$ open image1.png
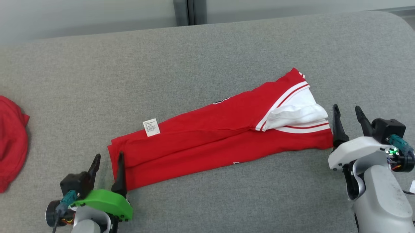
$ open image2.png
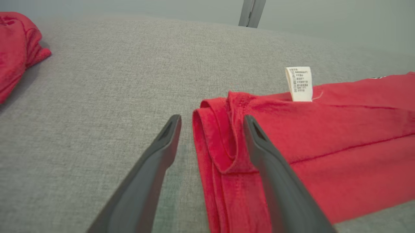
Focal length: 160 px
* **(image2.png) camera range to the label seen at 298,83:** 132 mm.
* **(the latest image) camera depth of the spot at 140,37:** 223 mm.
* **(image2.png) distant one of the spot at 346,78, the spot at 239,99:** The spot at 346,78.
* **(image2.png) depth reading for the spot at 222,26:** 299 mm.
